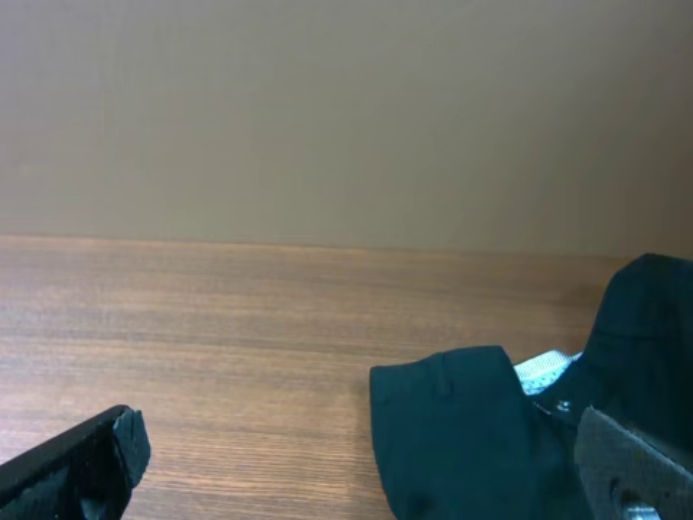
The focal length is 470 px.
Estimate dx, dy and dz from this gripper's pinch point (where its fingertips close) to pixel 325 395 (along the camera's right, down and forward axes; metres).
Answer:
(-0.019, 0.073, 0.281)

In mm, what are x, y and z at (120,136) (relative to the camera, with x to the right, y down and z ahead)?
(-276, -151, 579)

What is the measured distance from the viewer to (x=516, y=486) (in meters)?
0.250

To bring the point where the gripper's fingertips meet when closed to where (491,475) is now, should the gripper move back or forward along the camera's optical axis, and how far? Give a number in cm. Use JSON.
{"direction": "forward", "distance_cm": 16.3}

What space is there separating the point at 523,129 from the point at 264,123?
30.7 centimetres

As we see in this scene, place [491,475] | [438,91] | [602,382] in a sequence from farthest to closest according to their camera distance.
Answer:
1. [438,91]
2. [602,382]
3. [491,475]

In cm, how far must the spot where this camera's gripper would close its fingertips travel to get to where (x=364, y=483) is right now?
23.4

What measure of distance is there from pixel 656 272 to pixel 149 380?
17.62 inches

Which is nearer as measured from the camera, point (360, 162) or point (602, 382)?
point (602, 382)

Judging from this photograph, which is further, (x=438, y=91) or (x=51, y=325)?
(x=438, y=91)

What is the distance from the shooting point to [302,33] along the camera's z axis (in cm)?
51.3

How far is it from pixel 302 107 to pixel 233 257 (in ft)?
0.673

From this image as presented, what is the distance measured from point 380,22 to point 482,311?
1.081 ft

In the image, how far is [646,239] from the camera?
60.0cm

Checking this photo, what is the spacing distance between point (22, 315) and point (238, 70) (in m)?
0.343

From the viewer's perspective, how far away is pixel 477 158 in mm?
565

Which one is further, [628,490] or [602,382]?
[602,382]

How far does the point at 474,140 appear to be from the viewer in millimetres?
555

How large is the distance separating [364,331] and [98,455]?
15.06 inches

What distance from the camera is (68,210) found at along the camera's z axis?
632mm

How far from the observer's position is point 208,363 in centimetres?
41.1

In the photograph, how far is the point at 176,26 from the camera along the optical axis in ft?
1.696

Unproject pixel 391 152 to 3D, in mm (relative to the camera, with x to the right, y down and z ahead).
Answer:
(56, -131, 567)

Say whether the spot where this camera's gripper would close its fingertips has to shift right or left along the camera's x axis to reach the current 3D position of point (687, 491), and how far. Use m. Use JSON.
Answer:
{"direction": "right", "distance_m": 0.045}

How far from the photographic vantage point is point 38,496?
0.066 metres

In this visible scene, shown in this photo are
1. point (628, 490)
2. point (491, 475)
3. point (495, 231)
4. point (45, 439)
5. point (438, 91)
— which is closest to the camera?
point (628, 490)

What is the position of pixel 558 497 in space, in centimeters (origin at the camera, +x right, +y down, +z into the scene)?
(11.2, 12.6, 24.3)
